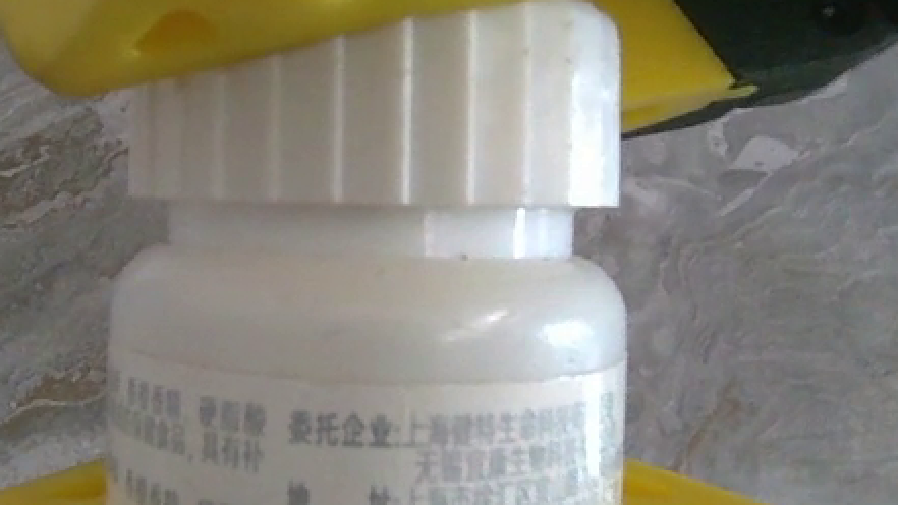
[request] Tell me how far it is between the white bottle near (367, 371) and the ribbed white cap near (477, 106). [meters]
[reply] 0.020 meters.
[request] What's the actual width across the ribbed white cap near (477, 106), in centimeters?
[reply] 1.2 centimeters.
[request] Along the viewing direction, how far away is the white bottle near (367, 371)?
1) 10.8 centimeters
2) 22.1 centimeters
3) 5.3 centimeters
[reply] 3)
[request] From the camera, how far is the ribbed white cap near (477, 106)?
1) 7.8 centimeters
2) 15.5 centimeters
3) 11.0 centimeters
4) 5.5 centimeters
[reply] 4)
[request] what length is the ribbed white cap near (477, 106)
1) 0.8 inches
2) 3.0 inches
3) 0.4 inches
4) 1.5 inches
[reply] 4)
